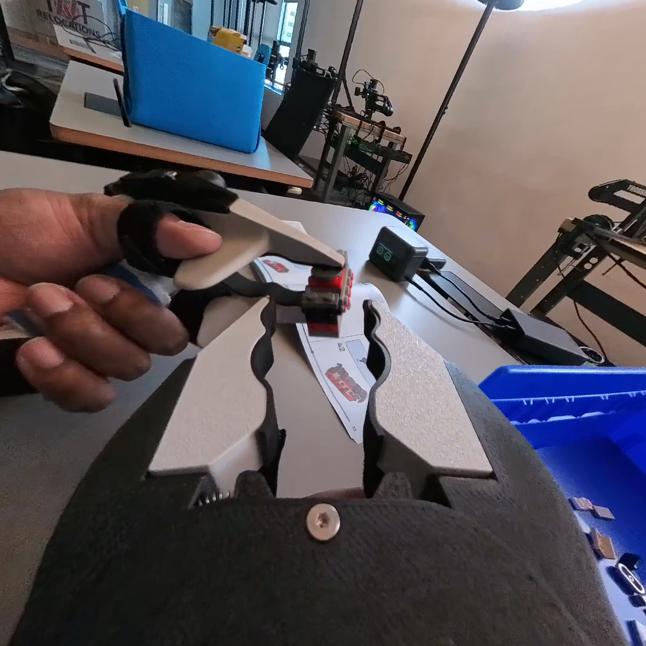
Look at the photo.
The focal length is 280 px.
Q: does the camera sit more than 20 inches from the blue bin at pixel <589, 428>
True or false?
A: false
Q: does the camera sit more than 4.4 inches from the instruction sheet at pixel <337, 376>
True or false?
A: true
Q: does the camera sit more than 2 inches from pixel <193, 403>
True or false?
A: true
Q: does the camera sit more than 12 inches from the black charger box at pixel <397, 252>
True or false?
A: true
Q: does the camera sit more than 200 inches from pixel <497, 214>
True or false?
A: false
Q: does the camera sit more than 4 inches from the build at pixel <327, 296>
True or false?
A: true
